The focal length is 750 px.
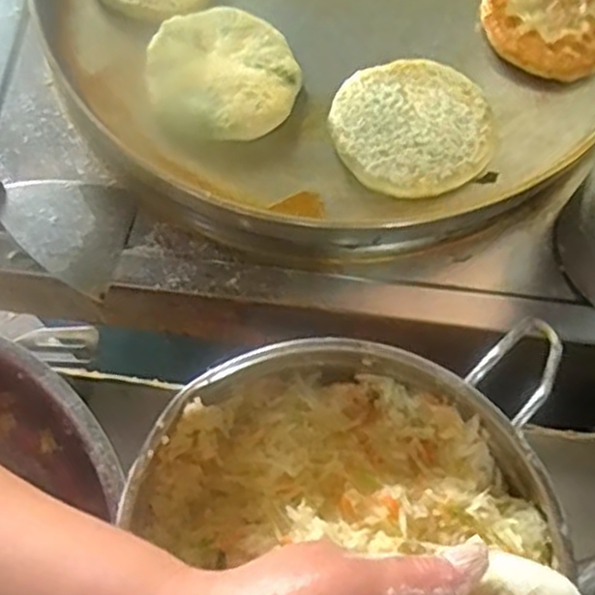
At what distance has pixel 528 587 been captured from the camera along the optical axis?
0.308m

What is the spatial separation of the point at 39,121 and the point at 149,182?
4.61 inches

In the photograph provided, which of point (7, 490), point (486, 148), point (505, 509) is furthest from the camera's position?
point (486, 148)

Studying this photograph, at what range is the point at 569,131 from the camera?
0.609 meters

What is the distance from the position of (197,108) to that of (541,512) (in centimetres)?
37.9

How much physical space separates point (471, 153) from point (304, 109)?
133mm

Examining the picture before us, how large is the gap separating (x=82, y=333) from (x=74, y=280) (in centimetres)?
9.0

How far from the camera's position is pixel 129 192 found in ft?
2.010

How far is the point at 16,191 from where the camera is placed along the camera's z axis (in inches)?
23.41

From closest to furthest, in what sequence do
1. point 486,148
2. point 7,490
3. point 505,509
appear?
point 7,490, point 505,509, point 486,148

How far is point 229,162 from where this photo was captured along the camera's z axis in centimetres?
58.7

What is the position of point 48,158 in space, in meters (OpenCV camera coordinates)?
(-0.212, -0.118, 0.615)

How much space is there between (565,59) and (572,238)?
0.145 metres

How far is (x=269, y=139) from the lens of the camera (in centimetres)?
58.8

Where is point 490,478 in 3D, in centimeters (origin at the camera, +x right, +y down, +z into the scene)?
(9.4, 8.9, 38.6)

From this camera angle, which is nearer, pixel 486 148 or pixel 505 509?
pixel 505 509

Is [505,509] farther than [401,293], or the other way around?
[401,293]

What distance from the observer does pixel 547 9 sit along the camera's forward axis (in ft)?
2.019

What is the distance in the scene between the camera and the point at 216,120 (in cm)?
58.1

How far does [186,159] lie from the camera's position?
0.586 meters

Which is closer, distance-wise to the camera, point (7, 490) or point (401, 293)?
point (7, 490)

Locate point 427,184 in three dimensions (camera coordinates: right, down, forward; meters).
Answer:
(0.094, -0.085, 0.569)

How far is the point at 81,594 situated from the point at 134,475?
8.6 cm
